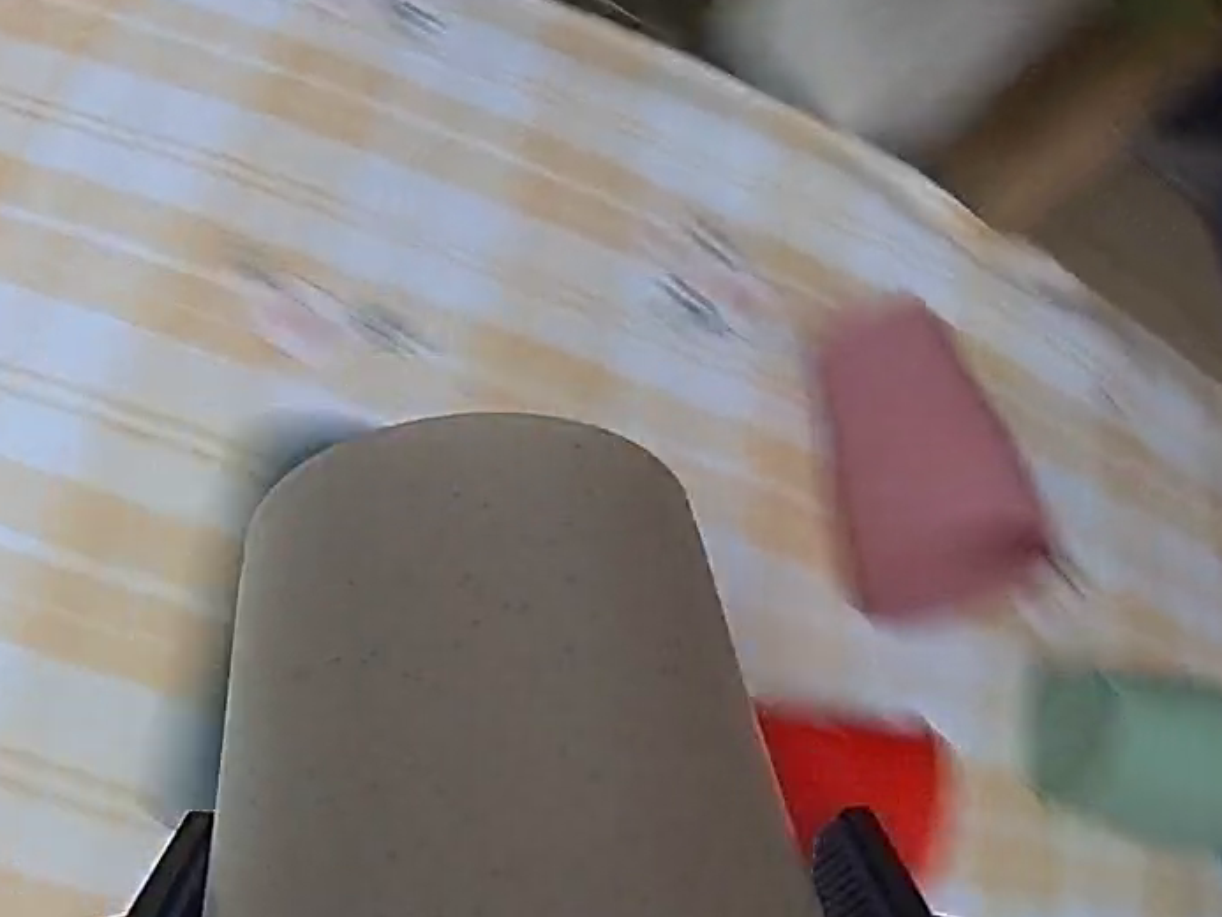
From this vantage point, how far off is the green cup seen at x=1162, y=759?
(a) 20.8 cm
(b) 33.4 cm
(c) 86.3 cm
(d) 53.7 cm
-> b
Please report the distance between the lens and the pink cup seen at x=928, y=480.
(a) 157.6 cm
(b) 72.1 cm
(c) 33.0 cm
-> c
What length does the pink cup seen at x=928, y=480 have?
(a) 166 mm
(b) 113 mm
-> b
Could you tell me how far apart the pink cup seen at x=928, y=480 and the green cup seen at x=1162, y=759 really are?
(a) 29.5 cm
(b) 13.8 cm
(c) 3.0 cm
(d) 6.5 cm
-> b
